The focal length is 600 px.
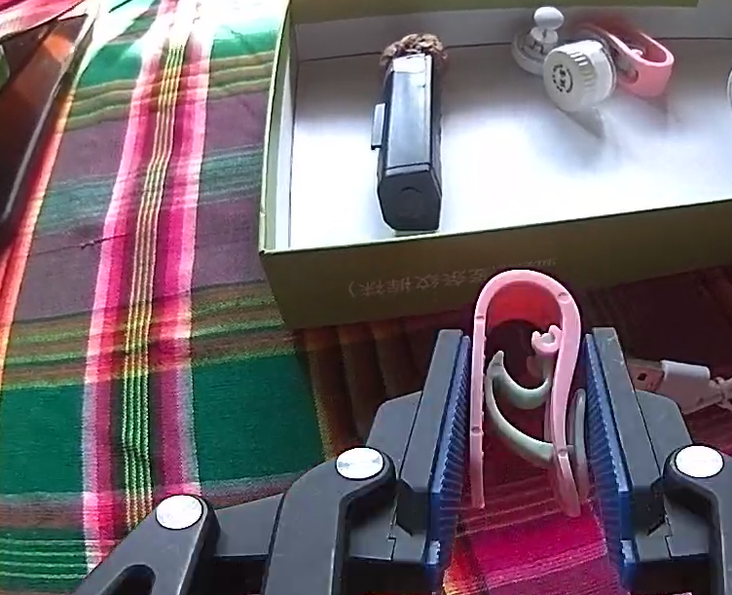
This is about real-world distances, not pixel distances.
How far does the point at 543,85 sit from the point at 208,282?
0.16 m

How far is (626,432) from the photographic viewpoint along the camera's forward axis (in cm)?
8.2

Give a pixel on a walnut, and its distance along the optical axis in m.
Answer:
(415, 47), 0.225 m

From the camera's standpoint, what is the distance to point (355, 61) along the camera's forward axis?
0.26 m

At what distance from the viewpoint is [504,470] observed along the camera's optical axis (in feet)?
0.50

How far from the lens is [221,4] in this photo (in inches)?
12.22

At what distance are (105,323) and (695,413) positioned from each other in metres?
0.19

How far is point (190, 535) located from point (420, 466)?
0.03 metres

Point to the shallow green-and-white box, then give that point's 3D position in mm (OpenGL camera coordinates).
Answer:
(575, 264), at (60, 9, -166)

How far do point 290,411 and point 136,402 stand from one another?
50 mm

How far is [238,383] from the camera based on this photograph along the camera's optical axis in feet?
0.58

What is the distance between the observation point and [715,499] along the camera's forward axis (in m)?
0.07

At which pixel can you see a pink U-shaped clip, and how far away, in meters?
(527, 361), 0.117 meters

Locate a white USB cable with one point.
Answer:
(721, 390)

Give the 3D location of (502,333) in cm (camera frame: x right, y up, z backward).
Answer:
(2.8, -0.8, -12.1)

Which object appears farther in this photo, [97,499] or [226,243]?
[226,243]

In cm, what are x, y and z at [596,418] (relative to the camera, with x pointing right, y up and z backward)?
(3.6, -2.1, -9.2)

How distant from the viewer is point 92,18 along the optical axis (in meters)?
0.29

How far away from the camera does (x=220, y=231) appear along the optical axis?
211mm

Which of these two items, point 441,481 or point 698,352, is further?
point 698,352

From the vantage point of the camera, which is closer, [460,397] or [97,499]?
[460,397]
